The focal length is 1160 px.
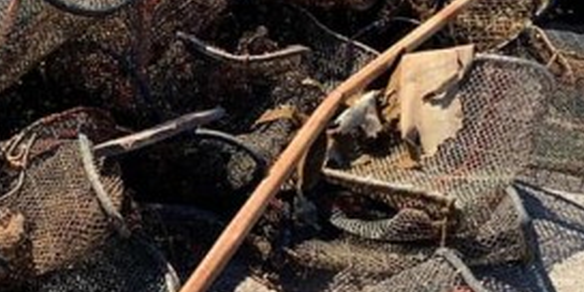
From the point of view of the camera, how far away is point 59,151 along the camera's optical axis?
3221 millimetres

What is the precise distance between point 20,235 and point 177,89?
100 centimetres

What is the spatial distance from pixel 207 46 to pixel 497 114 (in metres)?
0.94

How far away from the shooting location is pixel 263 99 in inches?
151

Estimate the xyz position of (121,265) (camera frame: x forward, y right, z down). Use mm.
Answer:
(3119, -464, 324)

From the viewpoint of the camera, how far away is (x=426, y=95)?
385 cm

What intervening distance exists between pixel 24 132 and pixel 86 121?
0.19 m

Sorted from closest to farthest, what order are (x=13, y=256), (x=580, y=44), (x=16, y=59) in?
(x=13, y=256) < (x=16, y=59) < (x=580, y=44)

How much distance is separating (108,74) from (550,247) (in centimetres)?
149

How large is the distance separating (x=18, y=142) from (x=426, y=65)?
1422 mm

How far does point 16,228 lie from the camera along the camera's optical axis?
288 centimetres

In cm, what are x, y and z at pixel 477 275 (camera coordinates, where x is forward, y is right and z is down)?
(353, 55, 39)

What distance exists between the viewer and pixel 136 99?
142 inches

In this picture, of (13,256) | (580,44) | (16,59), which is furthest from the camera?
(580,44)

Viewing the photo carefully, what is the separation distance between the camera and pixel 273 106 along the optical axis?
3.82 metres

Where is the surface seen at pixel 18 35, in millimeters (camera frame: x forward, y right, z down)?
(3407, -821, -332)

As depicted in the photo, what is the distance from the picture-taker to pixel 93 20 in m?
3.42

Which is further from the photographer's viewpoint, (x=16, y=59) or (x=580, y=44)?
(x=580, y=44)

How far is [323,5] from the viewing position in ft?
14.1

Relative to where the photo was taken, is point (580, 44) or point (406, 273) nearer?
point (406, 273)

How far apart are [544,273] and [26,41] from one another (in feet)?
5.65

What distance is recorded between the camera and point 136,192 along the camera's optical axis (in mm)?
3604
